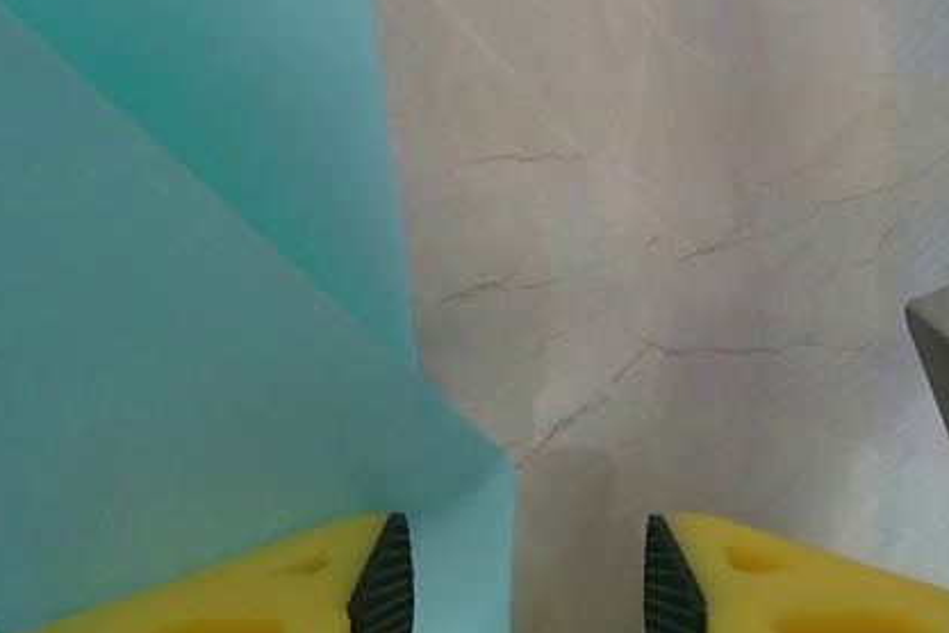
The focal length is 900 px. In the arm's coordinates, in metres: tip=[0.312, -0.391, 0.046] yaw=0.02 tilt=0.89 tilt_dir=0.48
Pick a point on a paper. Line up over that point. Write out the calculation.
Paper: at (78, 288)
Going straight down, the gripper lands at: (419, 515)
Error right in the picture ≈ -0.037 m
Error up in the picture ≈ 0.032 m
Picture right, in the arm's axes = (cos(yaw), sin(yaw)) = (cos(0.02), sin(0.02)) = (1.000, 0.020)
Picture up, in the arm's axes = (-sin(yaw), cos(yaw)) = (-0.020, 1.000)
Move = error right × picture right + error up × picture up = -0.037 × (1.000, 0.020) + 0.032 × (-0.020, 1.000) = (-0.038, 0.031) m
Target = tip + move = (0.312, -0.391) + (-0.038, 0.031) = (0.274, -0.360) m
Distance to move = √((-0.038)² + 0.031²) = 0.049 m
Lined up already (within 0.02 m)? 0.049 ≥ 0.02, so no
